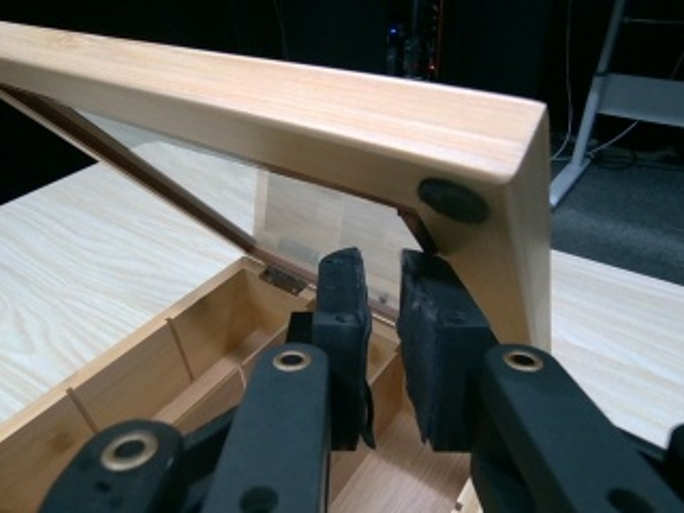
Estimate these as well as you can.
- the depth at the spot at pixel [317, 22]?
(A) 25 centimetres (B) 91 centimetres (C) 171 centimetres (D) 48 centimetres
- (C) 171 centimetres
- the depth at the spot at pixel [593, 246]?
(A) 150 centimetres (B) 316 centimetres
- (A) 150 centimetres
- the depth at the spot at pixel [396, 447]?
(A) 16 centimetres (B) 60 centimetres (C) 31 centimetres (D) 8 centimetres
- (C) 31 centimetres
- the depth at the spot at pixel [610, 148]?
(A) 96 centimetres (B) 138 centimetres (C) 198 centimetres (D) 67 centimetres
- (C) 198 centimetres
- the depth at the spot at pixel [234, 340]?
(A) 37 centimetres (B) 17 centimetres
- (A) 37 centimetres
- the depth at the spot at pixel [610, 56]?
(A) 162 centimetres (B) 473 centimetres (C) 331 centimetres (D) 232 centimetres
- (A) 162 centimetres
